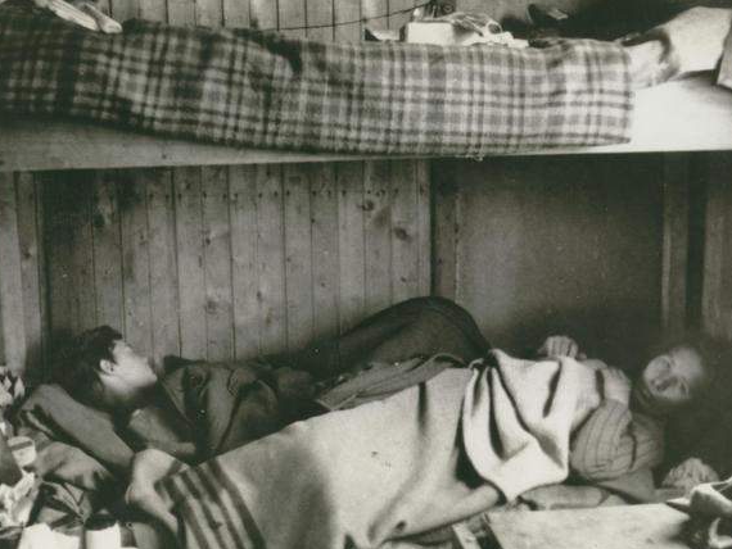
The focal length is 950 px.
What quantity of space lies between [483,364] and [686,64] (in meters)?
0.88

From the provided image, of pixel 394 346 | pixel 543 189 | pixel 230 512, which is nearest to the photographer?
pixel 230 512

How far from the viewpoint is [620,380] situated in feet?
7.97

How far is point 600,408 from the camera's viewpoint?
2.32 meters

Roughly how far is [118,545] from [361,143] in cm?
95

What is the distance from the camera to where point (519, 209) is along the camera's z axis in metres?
2.93

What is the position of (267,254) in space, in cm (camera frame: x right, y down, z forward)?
(-29, -6, 282)

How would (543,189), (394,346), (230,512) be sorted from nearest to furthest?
1. (230,512)
2. (394,346)
3. (543,189)

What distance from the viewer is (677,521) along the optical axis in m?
1.74

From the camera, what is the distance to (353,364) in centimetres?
254

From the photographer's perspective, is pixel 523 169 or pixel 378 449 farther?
pixel 523 169

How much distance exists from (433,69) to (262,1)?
934 millimetres

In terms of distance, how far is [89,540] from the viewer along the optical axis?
6.21 feet

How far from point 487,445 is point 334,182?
3.28ft

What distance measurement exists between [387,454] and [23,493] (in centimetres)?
78

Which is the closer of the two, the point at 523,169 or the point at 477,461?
the point at 477,461

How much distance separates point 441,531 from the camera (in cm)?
207

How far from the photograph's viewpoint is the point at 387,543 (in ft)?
6.68

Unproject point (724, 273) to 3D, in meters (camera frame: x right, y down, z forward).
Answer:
(0.97, 0.00, 2.56)

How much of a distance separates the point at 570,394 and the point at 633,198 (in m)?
0.90

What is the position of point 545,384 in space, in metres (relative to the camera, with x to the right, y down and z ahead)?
(0.44, 0.27, 2.35)

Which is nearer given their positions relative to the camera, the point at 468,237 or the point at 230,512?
the point at 230,512

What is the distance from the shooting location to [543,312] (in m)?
2.99
